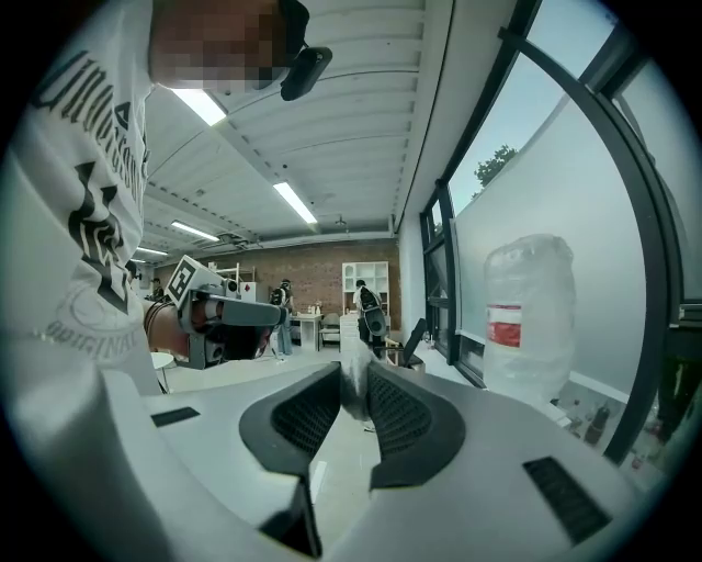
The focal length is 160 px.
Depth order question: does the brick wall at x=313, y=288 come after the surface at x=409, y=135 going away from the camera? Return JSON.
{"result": true}
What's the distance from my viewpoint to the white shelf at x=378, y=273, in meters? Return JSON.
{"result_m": 3.720}
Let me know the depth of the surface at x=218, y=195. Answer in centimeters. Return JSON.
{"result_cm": 218.2}
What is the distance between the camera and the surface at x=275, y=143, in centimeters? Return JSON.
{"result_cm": 145.1}
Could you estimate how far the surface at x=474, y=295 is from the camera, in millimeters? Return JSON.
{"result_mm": 1367}
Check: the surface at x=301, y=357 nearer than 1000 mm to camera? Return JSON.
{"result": false}
